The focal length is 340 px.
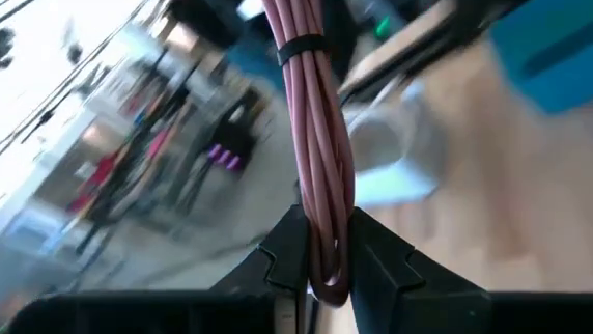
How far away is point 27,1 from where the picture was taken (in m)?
3.092

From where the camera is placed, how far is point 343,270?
3.56 inches

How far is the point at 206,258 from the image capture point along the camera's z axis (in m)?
3.407

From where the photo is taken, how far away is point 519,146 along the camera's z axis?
15.05 inches

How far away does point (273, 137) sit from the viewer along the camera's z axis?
396.4 cm

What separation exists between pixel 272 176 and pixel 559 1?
2.990 m

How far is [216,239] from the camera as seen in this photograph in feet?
11.555

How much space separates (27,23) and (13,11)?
124 mm

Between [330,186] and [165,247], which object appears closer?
[330,186]

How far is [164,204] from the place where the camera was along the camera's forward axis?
3.485 m

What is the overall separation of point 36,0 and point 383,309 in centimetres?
421.5

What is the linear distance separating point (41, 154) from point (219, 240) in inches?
71.30

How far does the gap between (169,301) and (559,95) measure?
428 millimetres

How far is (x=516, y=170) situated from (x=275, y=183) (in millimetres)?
2851

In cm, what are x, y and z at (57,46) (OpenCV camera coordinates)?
(-227.1, -114.8, 319.1)

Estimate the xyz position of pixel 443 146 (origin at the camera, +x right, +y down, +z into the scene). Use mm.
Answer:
(206, -28, 468)

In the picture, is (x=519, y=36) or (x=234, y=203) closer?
(x=519, y=36)

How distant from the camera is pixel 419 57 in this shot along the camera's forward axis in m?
0.634

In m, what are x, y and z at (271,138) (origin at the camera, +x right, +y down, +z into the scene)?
(-0.298, -0.336, 3.975)

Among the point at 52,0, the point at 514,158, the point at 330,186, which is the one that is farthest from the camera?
the point at 52,0

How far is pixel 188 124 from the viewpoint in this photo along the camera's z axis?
11.934 ft

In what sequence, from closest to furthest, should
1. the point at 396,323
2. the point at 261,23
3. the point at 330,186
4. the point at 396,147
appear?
the point at 396,323
the point at 330,186
the point at 261,23
the point at 396,147

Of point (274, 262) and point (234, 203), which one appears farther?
point (234, 203)
